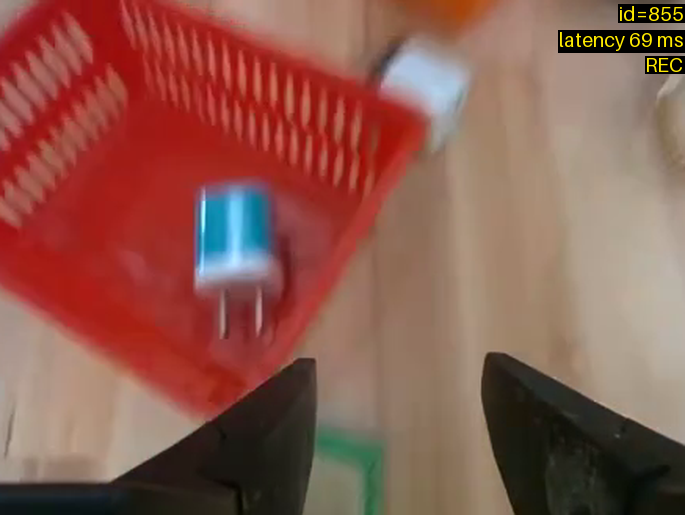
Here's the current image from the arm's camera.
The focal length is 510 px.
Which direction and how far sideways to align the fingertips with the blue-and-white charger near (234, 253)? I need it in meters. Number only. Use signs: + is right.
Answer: -0.052
